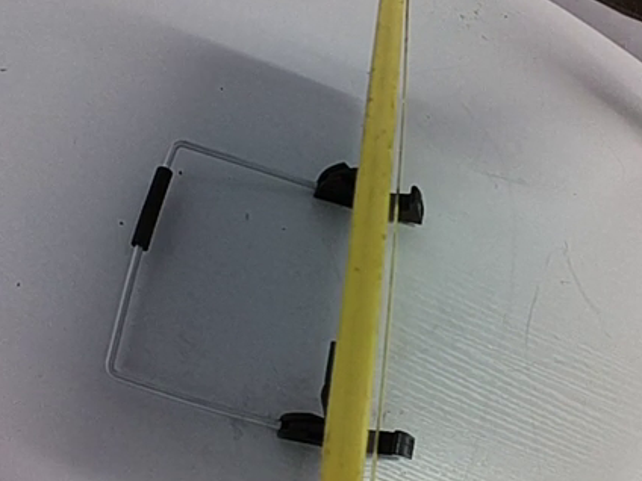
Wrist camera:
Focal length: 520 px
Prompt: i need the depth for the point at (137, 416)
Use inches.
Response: 10.1 inches, roughly.

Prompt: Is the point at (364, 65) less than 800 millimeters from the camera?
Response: yep

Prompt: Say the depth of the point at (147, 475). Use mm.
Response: Roughly 243 millimeters.

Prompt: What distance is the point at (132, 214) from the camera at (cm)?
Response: About 31.1 centimeters from the camera.

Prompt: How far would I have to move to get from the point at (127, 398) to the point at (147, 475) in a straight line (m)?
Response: About 0.044 meters, straight-line.

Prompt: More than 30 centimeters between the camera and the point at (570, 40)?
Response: yep

